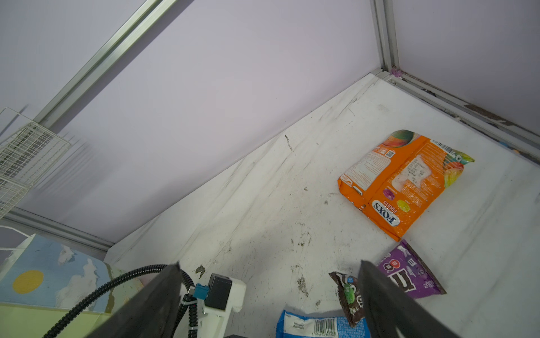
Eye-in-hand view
**To push the dark purple bar wrapper @ [402, 265] off the nearer of the photo's left and right edges, which side of it do I poke, left or right?
a: left
b: right**
a: left

**Suppose the image is rotated 180 degrees. Which of the orange packet @ [398, 178] or the dark purple bar wrapper @ [402, 265] would end up nearer the top edge?
a: the orange packet
b: the dark purple bar wrapper**
b: the dark purple bar wrapper

**Rejecting the object shown lower in the frame, which of the orange packet @ [398, 178] or the dark purple bar wrapper @ [402, 265] would be chosen?
a: the dark purple bar wrapper
b: the orange packet**
b: the orange packet

**Would a rightward sideways sweep of the gripper, in the camera's view, be the direction that could clip the orange packet @ [398, 178]?
a: no
b: yes**
b: yes

